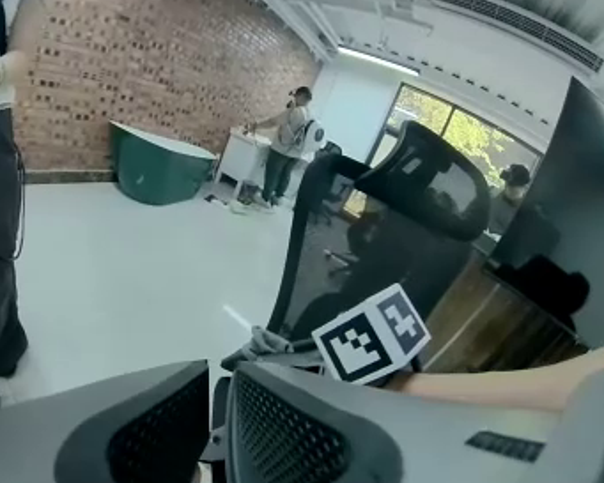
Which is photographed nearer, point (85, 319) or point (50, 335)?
point (50, 335)

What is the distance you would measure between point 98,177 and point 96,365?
74.60 inches

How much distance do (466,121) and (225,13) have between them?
373.5 centimetres

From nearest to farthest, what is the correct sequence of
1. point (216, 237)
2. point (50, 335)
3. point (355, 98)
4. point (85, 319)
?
point (50, 335)
point (85, 319)
point (216, 237)
point (355, 98)

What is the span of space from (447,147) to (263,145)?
308.6 cm

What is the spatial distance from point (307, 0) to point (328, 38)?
3.269 ft

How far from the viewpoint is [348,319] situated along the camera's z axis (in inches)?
9.43

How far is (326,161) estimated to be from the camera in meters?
0.451

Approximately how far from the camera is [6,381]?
1.703 ft

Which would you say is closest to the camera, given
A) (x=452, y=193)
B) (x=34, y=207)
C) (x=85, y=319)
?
(x=452, y=193)

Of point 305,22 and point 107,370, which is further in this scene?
point 305,22

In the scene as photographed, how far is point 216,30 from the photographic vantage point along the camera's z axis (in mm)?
2218

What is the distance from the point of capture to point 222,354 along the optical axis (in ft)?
4.114

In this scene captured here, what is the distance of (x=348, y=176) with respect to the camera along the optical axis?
1.492 feet

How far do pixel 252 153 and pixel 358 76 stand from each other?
2470 millimetres

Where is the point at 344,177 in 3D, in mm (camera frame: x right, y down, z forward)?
(74, -106, 455)

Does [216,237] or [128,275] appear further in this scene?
[216,237]

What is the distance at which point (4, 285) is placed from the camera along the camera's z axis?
45.4cm

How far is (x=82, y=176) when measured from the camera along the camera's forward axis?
5.846ft

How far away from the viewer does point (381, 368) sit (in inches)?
8.59

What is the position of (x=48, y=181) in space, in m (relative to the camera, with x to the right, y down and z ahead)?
(-2.031, -0.480, 1.513)

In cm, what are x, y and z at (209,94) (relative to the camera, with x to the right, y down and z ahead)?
(-96.8, -167.1, 262.4)

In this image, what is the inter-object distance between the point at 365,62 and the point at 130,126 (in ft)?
12.896
